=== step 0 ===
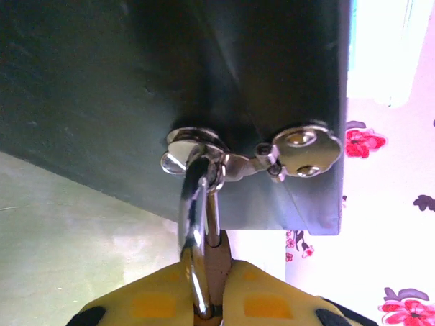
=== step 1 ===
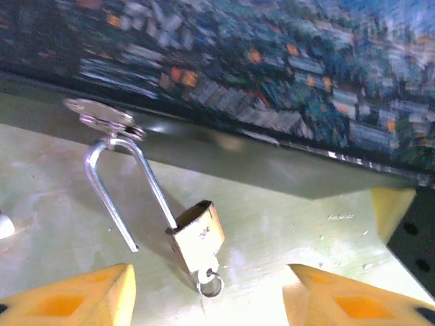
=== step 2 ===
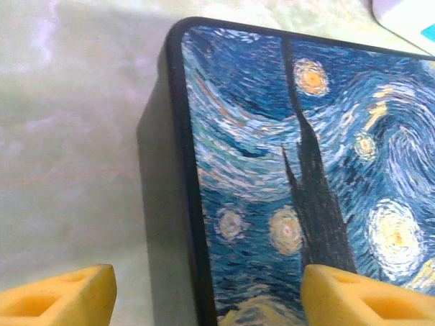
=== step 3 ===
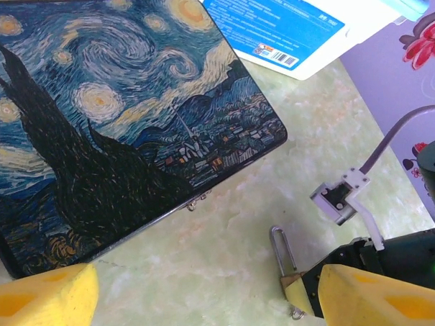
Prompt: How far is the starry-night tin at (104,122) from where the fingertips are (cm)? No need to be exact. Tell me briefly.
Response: 13 centimetres from the fingertips.

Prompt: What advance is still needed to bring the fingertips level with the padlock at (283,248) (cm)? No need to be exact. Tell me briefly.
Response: Something like 18 centimetres.

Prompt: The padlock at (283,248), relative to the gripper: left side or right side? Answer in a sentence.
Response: That's right.

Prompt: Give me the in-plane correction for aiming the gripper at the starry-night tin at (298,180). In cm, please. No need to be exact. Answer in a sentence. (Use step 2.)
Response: Adjust 3 centimetres to the right and 2 centimetres up.

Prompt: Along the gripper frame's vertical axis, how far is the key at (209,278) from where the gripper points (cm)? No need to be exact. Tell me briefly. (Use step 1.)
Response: About 6 centimetres down.

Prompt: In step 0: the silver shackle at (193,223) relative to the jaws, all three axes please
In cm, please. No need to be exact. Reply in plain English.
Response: 0 centimetres to the left, 4 centimetres up and 2 centimetres back in the gripper frame.

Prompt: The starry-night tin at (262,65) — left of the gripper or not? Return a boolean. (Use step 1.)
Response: false

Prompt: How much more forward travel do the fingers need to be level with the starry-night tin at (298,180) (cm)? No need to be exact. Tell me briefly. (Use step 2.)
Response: Looks like 2 centimetres.

